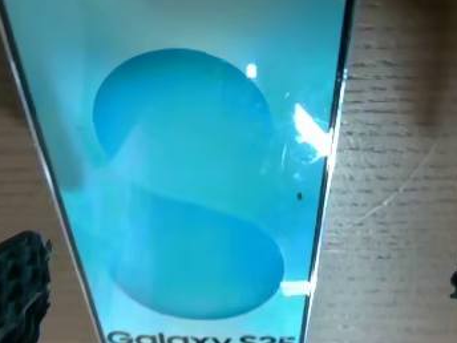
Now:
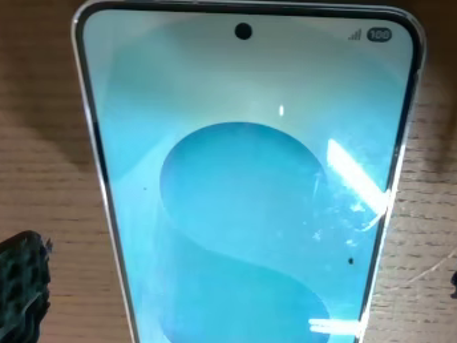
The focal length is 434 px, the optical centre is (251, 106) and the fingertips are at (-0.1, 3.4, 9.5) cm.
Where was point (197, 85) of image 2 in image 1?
[123, 8]
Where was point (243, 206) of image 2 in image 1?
[185, 144]
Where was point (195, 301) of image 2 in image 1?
[146, 248]
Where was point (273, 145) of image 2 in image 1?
[209, 73]
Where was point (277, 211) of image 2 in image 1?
[221, 147]
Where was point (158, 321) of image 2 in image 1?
[109, 272]
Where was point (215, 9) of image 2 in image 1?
out of view
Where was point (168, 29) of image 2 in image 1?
out of view
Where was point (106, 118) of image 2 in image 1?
[27, 48]
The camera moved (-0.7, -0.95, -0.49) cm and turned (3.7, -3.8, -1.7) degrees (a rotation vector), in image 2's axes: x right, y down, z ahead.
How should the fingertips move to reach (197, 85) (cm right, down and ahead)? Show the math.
Same point in image 1: (123, 8)
Lens distortion: small
With the camera's turn undone = (123, 8) rotated by (-3.7, 3.8, 1.7) degrees = (158, 35)
Parallax in y = 35 - 85 = -50 px
Pixels from centre = 35 - 106 = -71 px
Depth = (focal length × move down - pixels from centre × move ahead) / parallax = (434 × (-0.95) - (-71) × (-0.49)) / (-50) = (-412.3 - 34.79) / (-50) = -447.09 / (-50) = 8.9 cm
Right of the camera = (x - centre x) × depth / focal length = (197 - 251) × 8.9 / 434 = -1.1 cm
Down from the camera = (y - centre y) × depth / focal length = (85 - 106) × 8.9 / 434 = -0.4 cm
From the fingertips = (right, down, depth) - fingertips = (-1.1, -0.4, 8.9) - (-0.1, 3.4, 9.5) = (-1.0, -3.8, -0.6) cm
Between the fingers? no
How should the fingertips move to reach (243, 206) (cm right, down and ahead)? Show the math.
Same point in image 1: (185, 144)
Lens distortion: small
With the camera's turn undone = (185, 144) rotated by (-3.7, 3.8, 1.7) degrees = (212, 170)
Parallax in y = 170 - 206 = -36 px
Pixels from centre = 170 - 106 = 64 px
Depth = (focal length × move down - pixels from centre × move ahead) / parallax = (434 × (-0.95) - 64 × (-0.49)) / (-36) = (-412.3 - (-31.36)) / (-36) = -380.94 / (-36) = 10.6 cm
Right of the camera = (x - centre x) × depth / focal length = (243 - 251) × 10.6 / 434 = -0.2 cm
Down from the camera = (y - centre y) × depth / focal length = (206 - 106) × 10.6 / 434 = 2.4 cm
From the fingertips = (right, down, depth) - fingertips = (-0.2, 2.4, 10.6) - (-0.1, 3.4, 9.5) = (-0.1, -1.0, 1.1) cm
Between the fingers? maybe
